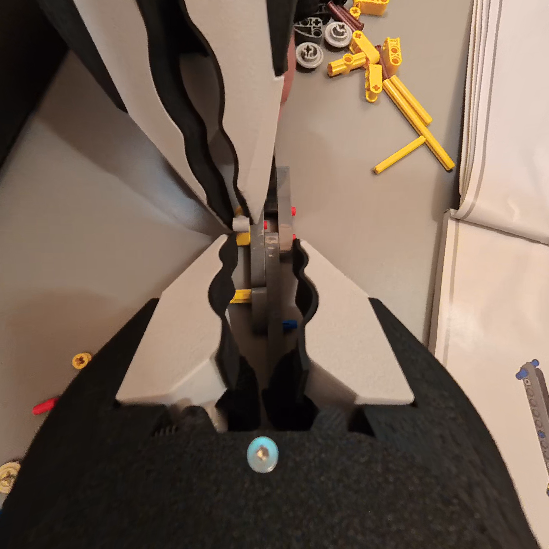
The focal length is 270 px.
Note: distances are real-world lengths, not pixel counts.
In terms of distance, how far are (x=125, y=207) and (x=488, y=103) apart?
0.229 meters

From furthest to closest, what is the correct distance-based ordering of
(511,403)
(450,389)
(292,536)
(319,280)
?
(511,403)
(319,280)
(450,389)
(292,536)

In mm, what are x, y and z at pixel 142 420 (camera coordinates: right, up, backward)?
(-29, -32, -58)

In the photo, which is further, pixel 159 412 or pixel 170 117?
pixel 170 117

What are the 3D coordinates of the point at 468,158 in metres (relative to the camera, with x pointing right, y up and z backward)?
(0.113, 0.068, -0.158)

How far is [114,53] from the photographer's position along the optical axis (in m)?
0.093

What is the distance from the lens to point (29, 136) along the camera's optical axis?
0.151 metres

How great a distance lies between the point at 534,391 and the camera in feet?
0.484

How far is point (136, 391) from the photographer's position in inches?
2.51

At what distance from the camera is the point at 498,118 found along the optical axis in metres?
0.167

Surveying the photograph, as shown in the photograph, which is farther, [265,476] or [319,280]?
[319,280]

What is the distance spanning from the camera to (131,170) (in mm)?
153

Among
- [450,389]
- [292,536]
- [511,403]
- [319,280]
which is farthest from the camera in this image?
[511,403]

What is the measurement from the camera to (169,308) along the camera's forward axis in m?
0.089

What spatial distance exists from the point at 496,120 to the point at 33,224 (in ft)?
0.918

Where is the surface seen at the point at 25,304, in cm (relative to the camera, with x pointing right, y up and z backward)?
(-13.2, -1.6, -13.7)

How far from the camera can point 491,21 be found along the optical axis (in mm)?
182

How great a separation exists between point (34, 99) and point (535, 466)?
343 mm

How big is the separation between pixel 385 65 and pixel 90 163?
7.72 inches

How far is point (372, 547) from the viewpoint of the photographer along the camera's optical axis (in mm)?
40

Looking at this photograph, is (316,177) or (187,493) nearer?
(187,493)

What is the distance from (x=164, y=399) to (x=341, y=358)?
46 millimetres

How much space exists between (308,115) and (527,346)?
18.5cm
